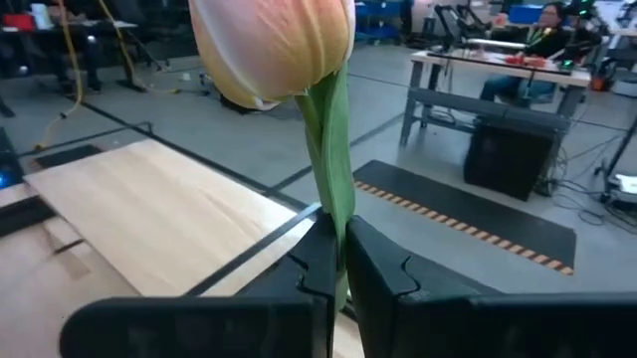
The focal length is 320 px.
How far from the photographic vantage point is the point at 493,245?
1909 millimetres

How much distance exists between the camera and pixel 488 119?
2382 millimetres

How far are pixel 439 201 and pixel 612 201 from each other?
1337 mm

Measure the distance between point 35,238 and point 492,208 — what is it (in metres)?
2.408

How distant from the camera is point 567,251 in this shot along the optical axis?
74.78 inches

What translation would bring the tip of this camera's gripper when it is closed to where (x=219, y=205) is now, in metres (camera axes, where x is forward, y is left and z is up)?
(0.333, 0.143, -0.022)

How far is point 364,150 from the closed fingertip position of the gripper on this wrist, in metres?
2.867

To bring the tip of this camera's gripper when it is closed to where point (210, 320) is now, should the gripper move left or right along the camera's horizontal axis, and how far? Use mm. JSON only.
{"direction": "left", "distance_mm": 22}

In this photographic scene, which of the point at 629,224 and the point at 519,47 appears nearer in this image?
the point at 629,224

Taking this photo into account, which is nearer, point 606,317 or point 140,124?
point 606,317

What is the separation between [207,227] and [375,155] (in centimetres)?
255.9

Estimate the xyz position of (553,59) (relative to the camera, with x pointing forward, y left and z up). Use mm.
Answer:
(2475, -1840, 905)

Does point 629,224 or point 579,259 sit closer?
point 579,259

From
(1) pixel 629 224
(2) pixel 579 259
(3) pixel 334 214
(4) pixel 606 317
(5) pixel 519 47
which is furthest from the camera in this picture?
(5) pixel 519 47

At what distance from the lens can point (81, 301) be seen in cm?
45.8

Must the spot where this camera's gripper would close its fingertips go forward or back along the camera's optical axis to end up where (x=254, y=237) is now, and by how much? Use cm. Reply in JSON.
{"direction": "forward", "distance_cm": 28.2}

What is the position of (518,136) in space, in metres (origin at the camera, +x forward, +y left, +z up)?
(2.234, -1.405, 0.273)

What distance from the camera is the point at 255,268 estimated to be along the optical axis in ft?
1.120

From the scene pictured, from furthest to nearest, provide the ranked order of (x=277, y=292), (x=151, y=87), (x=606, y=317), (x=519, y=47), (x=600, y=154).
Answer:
(x=151, y=87)
(x=600, y=154)
(x=519, y=47)
(x=277, y=292)
(x=606, y=317)

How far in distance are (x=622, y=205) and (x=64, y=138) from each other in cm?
451.1

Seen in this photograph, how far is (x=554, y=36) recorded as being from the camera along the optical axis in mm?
2468

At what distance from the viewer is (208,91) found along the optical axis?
4.202 m

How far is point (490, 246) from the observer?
1899mm

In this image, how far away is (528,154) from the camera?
224.4 centimetres

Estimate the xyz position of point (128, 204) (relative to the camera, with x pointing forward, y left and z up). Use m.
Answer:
(0.428, 0.250, -0.038)

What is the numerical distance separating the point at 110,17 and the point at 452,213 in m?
4.004

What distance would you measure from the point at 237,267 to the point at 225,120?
323.8cm
